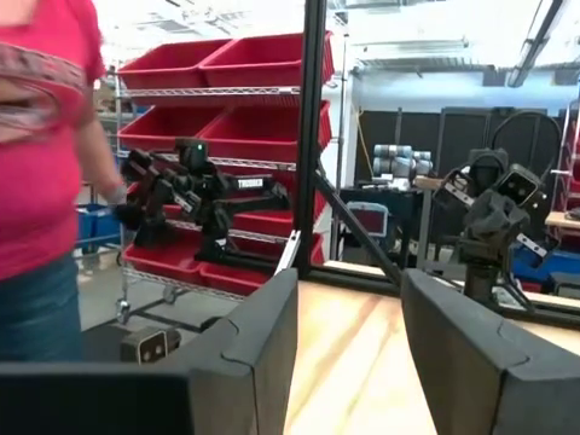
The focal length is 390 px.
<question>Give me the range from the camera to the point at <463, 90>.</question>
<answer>4.88 m.</answer>
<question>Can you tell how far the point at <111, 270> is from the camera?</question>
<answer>3.58 m.</answer>
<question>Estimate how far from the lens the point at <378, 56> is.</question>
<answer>4.87 m.</answer>
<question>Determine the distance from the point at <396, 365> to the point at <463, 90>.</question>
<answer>5.17 m.</answer>
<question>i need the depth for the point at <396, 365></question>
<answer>0.51 m.</answer>
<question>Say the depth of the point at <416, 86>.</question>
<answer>5.04 m.</answer>
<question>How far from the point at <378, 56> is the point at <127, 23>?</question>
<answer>2.95 m.</answer>
